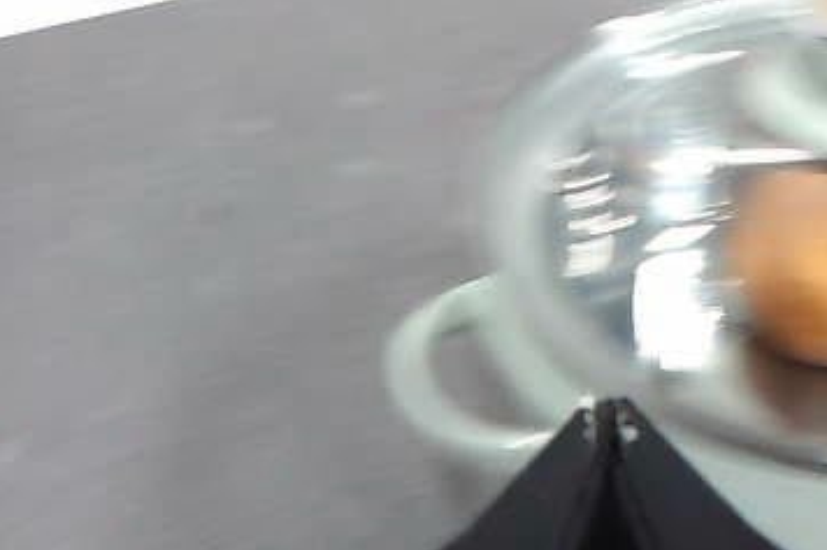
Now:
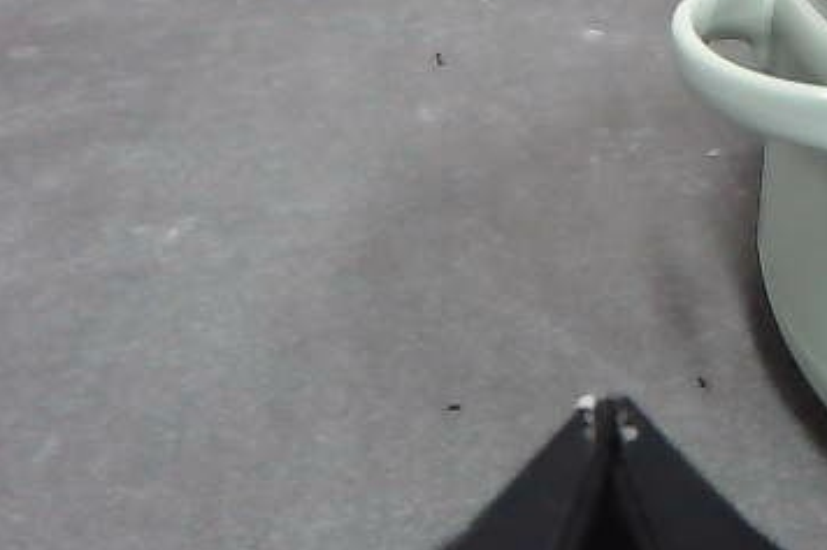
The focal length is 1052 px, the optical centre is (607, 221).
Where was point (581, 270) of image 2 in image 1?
[368, 442]
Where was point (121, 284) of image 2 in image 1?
out of view
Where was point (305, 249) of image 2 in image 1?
[121, 459]
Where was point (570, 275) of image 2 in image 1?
[358, 448]
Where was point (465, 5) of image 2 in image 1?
[235, 143]
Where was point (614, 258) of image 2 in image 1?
[394, 425]
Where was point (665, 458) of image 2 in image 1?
on the gripper
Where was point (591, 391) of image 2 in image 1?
out of view
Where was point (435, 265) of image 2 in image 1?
[241, 458]
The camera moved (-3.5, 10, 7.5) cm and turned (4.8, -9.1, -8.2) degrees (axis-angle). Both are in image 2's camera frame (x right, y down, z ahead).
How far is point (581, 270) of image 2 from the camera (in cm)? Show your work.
Same point in image 1: (368, 442)
Lens distortion: small
Corrected for the turn = (368, 442) rotated by (-4.8, 9.1, 8.2) degrees = (501, 504)
Parallax in y = 504 − 270 = 234 px
Pixels from centre = 504 − 221 = 283 px
Depth = (focal length × move down − pixels from centre × move ahead) ÷ parallax = (1052 × 10 − 283 × 7.5) ÷ 234 = (10520 − 2122.5) ÷ 234 = 8397.5 ÷ 234 = 35.9 cm
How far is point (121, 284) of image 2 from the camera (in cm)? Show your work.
Same point in image 1: out of view, so can't triangulate
Estimated depth ≈ 36.3 cm
